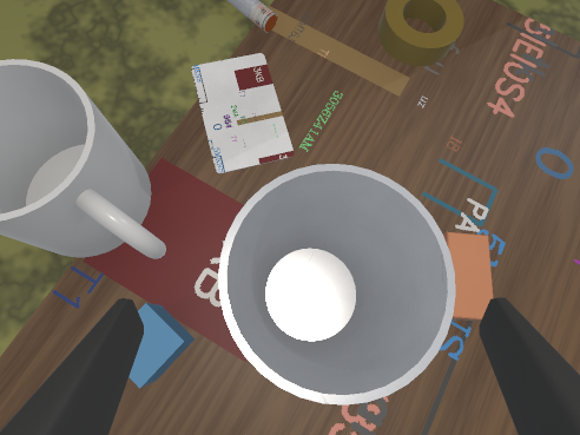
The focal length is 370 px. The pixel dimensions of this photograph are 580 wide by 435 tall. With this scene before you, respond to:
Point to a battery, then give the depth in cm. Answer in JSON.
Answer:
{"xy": [250, 7], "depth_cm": 26.7}

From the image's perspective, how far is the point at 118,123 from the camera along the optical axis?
0.25m

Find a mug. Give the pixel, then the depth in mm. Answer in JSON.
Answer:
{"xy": [45, 156], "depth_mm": 232}

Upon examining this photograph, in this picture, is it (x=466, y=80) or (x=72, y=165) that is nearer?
(x=72, y=165)

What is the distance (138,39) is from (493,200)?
27.7cm

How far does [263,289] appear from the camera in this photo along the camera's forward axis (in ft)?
0.70

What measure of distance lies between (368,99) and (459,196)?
0.09 meters

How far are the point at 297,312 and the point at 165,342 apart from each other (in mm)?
75

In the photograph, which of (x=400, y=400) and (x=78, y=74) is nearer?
(x=400, y=400)

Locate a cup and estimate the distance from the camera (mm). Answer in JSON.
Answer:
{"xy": [336, 284], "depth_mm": 225}

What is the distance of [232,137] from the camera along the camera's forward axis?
0.824 feet

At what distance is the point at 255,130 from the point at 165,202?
0.252 ft

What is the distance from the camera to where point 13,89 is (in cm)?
18.1

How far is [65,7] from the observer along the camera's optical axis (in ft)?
0.90

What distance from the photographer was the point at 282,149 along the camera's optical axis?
0.823 ft

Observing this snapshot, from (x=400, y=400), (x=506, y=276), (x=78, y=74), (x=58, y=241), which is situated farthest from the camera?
(x=78, y=74)

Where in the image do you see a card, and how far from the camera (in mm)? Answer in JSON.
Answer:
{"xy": [241, 113], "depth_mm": 257}

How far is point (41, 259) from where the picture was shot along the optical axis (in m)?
0.22

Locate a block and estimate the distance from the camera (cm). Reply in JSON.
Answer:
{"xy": [158, 344], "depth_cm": 18.7}

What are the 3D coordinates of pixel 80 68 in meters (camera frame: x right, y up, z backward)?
(-0.148, 0.105, -0.262)

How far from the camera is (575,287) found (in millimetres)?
237

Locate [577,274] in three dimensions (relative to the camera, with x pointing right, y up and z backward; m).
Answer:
(0.186, -0.037, -0.239)
